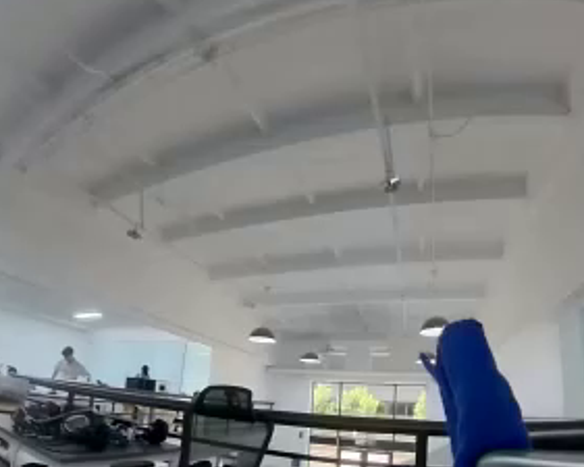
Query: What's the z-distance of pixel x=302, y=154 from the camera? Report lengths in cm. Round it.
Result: Somewhere near 362 cm.
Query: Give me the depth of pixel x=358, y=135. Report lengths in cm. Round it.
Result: Roughly 328 cm from the viewpoint.
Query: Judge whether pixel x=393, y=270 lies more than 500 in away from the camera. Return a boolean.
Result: false
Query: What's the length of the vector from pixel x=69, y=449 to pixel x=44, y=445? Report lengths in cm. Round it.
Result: Roughly 14 cm in a straight line.
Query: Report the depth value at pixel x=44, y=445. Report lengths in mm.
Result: The camera is 959 mm from pixel x=44, y=445.
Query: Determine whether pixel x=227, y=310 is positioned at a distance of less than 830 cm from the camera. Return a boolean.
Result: true
